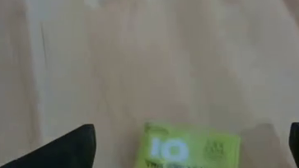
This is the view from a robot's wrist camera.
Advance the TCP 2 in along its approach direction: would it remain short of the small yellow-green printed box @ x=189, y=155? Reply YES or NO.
NO
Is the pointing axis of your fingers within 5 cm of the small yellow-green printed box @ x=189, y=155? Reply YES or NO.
YES
